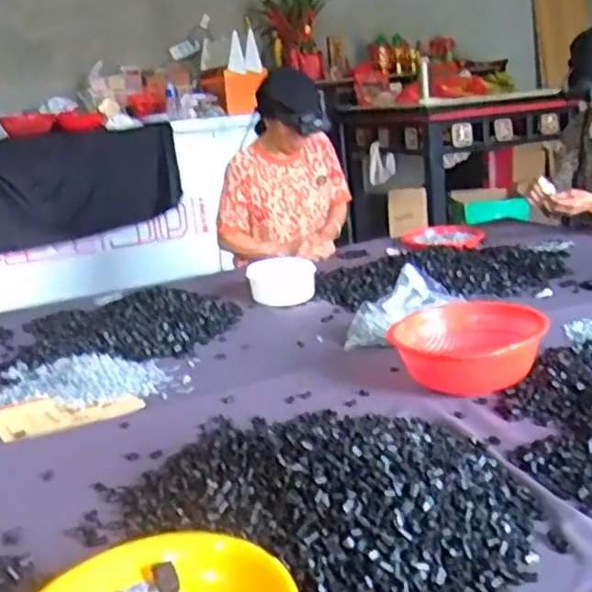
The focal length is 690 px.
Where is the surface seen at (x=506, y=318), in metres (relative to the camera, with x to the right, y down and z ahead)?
(0.342, 0.037, 1.110)

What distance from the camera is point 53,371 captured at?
1323 millimetres

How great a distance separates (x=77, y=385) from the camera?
1.232 meters

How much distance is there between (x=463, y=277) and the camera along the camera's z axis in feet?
5.198

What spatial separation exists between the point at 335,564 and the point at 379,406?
0.391 meters

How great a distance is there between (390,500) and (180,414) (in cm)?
46.4

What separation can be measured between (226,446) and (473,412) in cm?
36.4

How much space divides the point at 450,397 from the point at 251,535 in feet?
1.411

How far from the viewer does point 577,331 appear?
1.240 m

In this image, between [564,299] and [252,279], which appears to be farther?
[252,279]

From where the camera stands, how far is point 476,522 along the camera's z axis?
0.694 m

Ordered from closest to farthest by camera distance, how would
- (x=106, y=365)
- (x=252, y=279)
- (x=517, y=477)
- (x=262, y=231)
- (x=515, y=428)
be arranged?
1. (x=517, y=477)
2. (x=515, y=428)
3. (x=106, y=365)
4. (x=252, y=279)
5. (x=262, y=231)

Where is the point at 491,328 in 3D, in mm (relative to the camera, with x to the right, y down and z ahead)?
(322, 53, 1126)

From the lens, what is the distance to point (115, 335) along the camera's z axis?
4.713 ft

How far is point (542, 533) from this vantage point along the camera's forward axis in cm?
70.3

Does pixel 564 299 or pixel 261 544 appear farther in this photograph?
pixel 564 299

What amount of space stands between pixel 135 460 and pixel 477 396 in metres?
0.494

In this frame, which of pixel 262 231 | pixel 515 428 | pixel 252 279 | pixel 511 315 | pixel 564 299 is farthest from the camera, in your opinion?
pixel 262 231

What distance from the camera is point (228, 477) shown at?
779 millimetres

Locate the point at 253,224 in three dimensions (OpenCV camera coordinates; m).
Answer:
(-0.132, -0.225, 2.161)

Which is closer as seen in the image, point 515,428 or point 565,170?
point 515,428

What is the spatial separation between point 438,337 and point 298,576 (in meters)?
0.613

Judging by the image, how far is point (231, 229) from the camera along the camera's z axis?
6.979 feet
